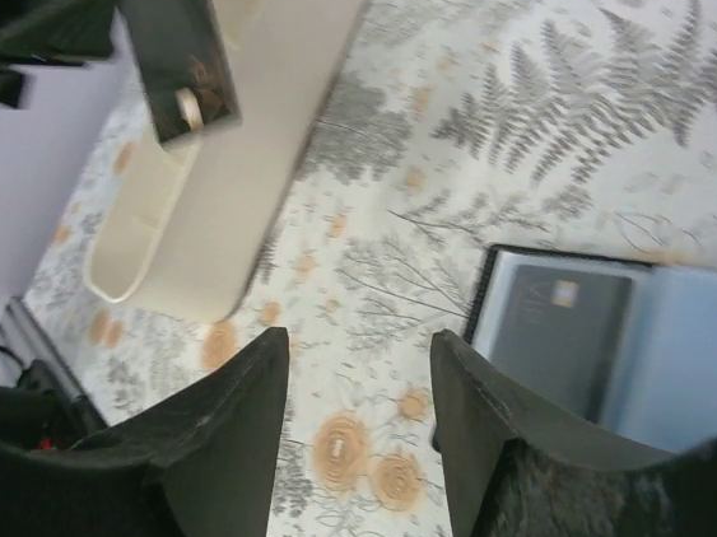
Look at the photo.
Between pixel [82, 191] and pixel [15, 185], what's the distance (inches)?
3.6 inches

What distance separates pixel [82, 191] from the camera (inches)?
28.4 inches

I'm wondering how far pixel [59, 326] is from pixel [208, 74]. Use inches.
20.6 inches

